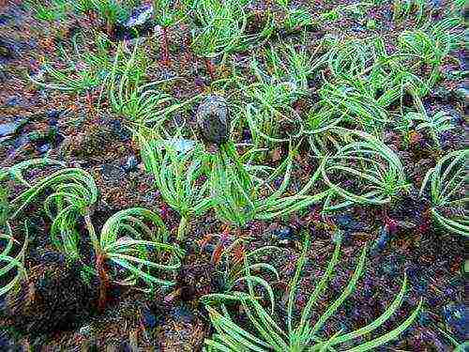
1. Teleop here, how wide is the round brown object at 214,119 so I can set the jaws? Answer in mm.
9
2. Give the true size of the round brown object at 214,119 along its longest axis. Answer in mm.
14
